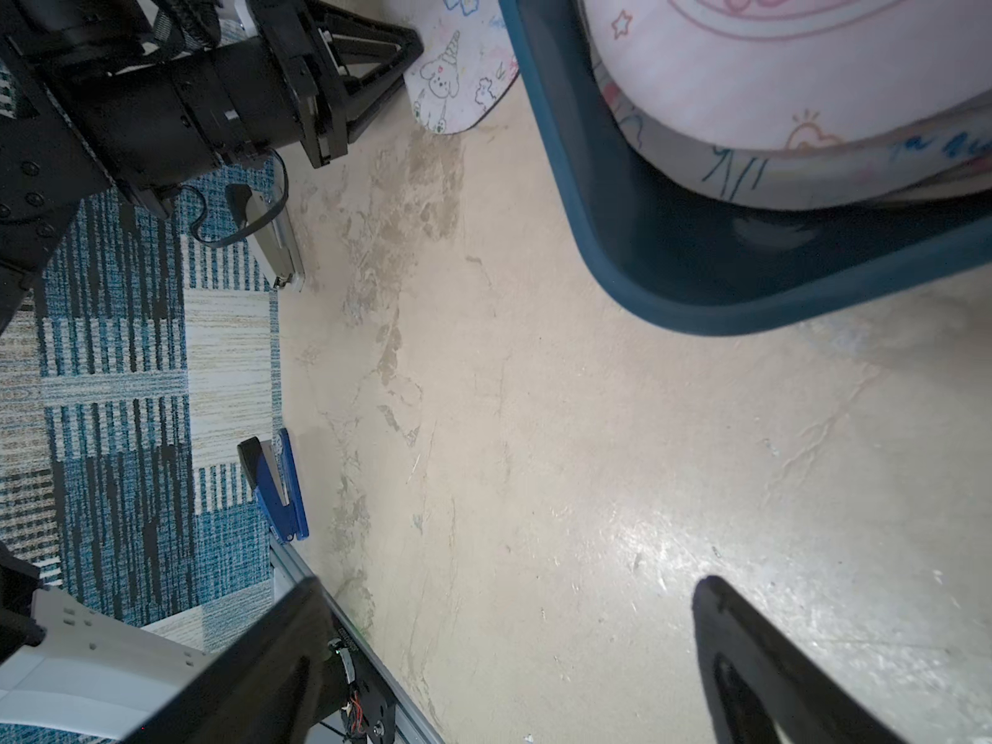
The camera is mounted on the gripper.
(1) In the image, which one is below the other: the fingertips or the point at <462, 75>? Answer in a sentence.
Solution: The fingertips appear below the point at <462, 75> in the image.
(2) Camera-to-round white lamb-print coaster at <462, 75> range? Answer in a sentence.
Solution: The distance between the lens and the round white lamb-print coaster at <462, 75> is 292 millimetres.
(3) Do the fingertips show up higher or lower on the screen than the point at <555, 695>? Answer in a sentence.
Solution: The fingertips are higher in the frame.
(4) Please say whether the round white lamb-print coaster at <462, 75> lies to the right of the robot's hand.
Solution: No
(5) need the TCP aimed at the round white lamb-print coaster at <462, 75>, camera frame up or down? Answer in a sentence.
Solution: To be aimed dead at the round white lamb-print coaster at <462, 75>, I should move in my camera view up.
